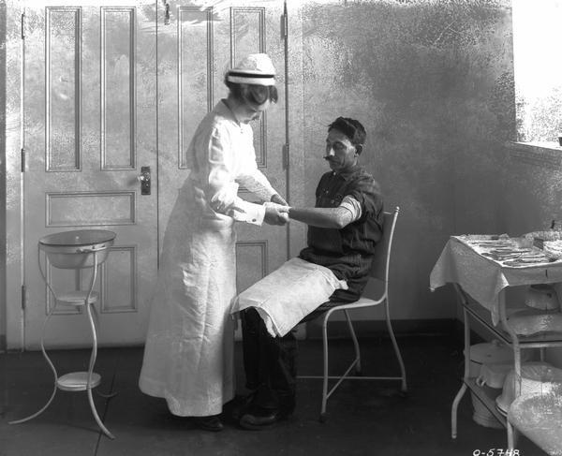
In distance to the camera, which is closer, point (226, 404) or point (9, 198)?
point (226, 404)

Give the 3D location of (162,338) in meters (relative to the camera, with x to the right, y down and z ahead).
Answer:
(-0.53, 0.49, 3.52)

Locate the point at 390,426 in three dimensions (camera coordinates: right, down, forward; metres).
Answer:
(0.48, 0.88, 3.49)

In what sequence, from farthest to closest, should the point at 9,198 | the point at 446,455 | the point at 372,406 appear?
the point at 9,198
the point at 372,406
the point at 446,455

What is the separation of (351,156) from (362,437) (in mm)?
1273

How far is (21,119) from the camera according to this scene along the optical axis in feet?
15.2

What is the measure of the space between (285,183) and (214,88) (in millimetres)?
714

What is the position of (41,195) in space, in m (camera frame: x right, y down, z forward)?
(-1.42, -0.19, 4.68)

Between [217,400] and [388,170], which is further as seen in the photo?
[388,170]

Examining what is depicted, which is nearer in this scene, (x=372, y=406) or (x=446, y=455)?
(x=446, y=455)

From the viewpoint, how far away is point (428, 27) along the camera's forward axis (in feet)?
15.8

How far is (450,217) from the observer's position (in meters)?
4.94

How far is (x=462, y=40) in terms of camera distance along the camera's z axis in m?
4.75

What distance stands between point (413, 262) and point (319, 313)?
1.49 m

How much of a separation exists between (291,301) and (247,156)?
688mm

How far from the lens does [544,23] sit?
3867mm

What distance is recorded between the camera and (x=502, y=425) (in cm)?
338

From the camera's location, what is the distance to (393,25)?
4.79 m

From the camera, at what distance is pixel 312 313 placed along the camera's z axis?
3611 mm

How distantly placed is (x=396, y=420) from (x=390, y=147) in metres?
1.91

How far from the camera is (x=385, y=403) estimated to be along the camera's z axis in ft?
12.4

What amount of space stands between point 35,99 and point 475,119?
8.48 feet

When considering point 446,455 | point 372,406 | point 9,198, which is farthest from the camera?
point 9,198
